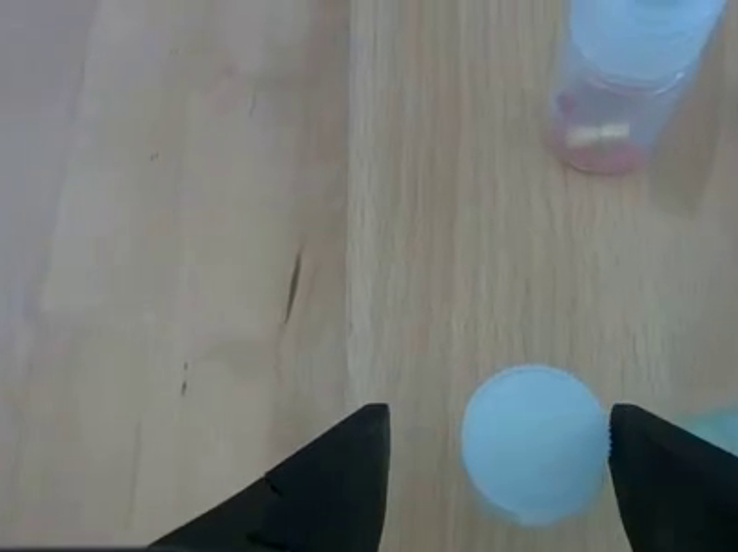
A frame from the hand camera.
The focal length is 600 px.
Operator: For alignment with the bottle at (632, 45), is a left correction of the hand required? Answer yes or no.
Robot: No
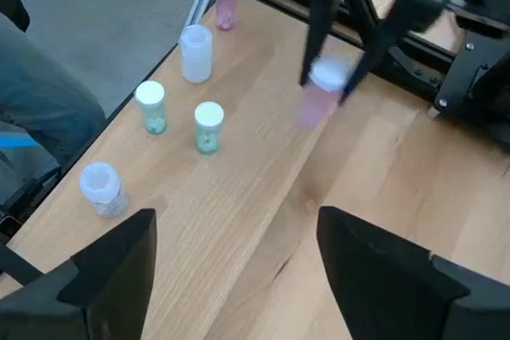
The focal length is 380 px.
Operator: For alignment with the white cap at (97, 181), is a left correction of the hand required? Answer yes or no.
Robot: Yes
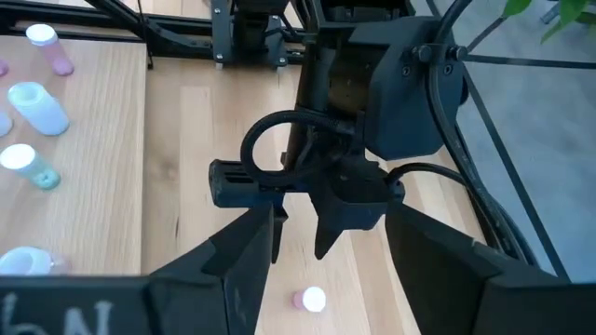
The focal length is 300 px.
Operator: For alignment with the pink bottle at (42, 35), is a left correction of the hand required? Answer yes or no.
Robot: Yes
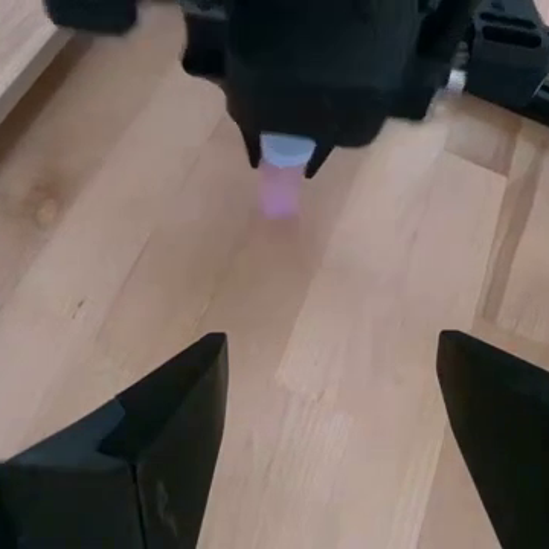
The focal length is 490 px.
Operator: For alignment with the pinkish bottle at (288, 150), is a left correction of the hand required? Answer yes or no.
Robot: Yes
